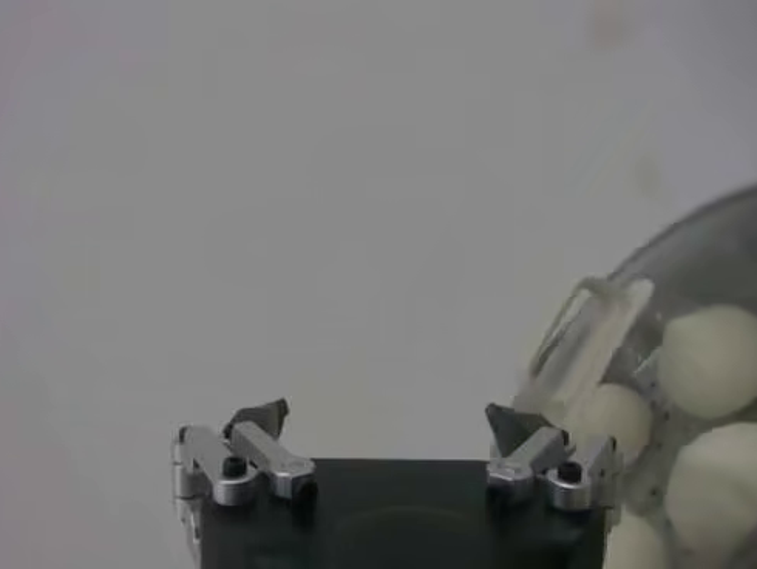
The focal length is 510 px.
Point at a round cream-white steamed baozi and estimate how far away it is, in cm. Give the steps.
Pixel: (722, 347)
Endpoints: (689, 412), (740, 308)
Size in the image = sqrt((740 - 689)^2 + (412 - 308)^2) = 116 px
Real size: about 7.7 cm
Distance = focal length * real size / size in the image = 510 * 7.7 / 116 = 33.9 cm
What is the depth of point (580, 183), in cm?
68.9
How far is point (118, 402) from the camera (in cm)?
63.7
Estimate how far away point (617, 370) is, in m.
0.42
